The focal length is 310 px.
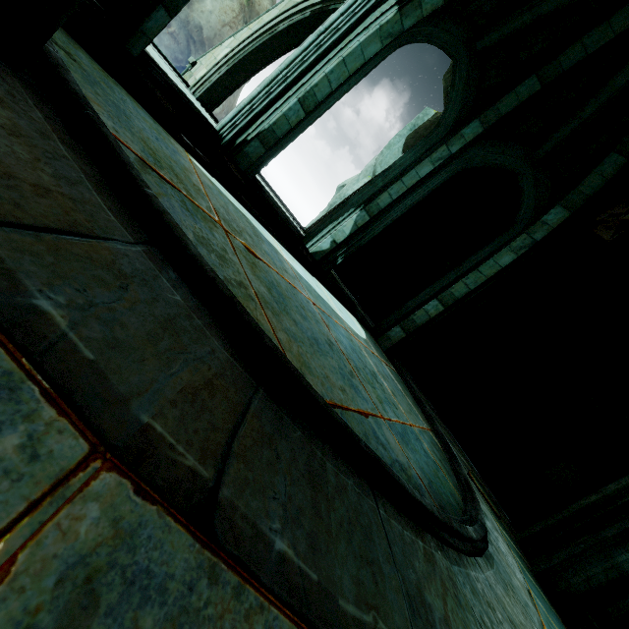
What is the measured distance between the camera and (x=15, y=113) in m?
1.01

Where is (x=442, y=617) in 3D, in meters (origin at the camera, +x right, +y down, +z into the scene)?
(0.52, 1.23, 1.27)

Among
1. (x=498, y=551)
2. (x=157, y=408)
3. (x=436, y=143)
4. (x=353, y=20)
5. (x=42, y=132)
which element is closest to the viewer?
(x=157, y=408)

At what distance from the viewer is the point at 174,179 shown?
89.8 inches

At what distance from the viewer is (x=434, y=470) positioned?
364 centimetres

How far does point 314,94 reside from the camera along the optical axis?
276 inches

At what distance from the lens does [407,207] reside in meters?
9.05

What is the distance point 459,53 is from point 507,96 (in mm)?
1560

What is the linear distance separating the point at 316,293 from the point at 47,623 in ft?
14.8

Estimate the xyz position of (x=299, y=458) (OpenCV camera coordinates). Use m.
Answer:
(-0.05, 0.51, 1.12)

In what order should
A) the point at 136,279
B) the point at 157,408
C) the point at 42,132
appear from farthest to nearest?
the point at 42,132
the point at 136,279
the point at 157,408

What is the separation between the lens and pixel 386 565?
45.7 inches

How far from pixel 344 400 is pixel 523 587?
305cm

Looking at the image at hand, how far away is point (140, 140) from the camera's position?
2186 mm

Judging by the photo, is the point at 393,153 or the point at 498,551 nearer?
the point at 498,551

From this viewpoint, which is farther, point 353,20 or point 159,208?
point 353,20

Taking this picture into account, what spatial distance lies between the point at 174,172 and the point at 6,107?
58.3 inches

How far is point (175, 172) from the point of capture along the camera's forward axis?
242 cm

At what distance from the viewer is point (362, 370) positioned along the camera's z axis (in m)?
3.83

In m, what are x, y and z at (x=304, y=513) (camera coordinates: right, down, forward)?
(-0.03, 0.60, 0.94)

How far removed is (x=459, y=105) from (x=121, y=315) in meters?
10.0

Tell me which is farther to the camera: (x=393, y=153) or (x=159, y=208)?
(x=393, y=153)

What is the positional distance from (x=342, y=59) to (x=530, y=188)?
5.68 m
